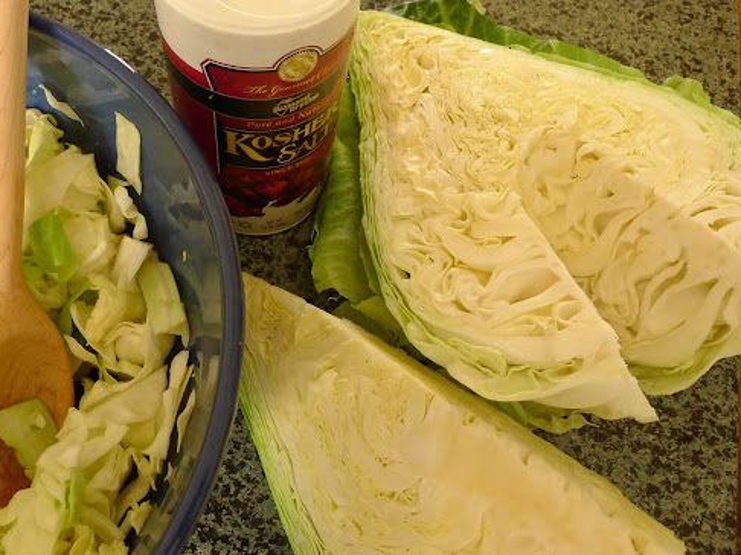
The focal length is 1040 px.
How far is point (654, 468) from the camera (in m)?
0.428
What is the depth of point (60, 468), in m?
0.369
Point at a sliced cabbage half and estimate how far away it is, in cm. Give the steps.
Position in the image: (470, 241)
Edge pixels: (360, 16), (570, 409)
Apparent span = √((570 - 360)² + (409 - 16)²) = 446 px
Real span ≈ 17.5 cm
Distance from the camera = focal length × real span / apparent span = 1040 × 17.5 / 446 = 40.8 cm
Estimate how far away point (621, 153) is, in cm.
41.6
